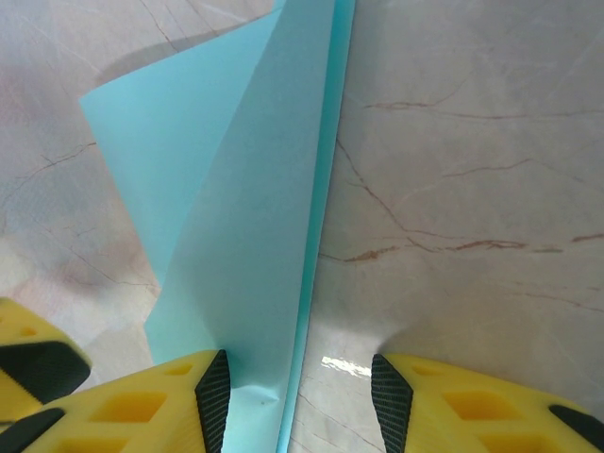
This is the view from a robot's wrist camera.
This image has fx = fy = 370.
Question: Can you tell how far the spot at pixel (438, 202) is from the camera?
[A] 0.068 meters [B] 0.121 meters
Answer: [A]

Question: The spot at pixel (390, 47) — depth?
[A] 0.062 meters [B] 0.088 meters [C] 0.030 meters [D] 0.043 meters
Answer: [A]

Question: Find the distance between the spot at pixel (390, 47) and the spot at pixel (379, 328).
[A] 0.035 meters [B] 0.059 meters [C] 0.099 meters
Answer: [B]

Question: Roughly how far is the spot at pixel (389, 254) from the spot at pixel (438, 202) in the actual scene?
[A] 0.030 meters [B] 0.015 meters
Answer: [B]

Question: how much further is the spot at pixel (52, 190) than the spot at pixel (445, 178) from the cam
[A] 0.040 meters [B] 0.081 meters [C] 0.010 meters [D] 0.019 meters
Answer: [B]

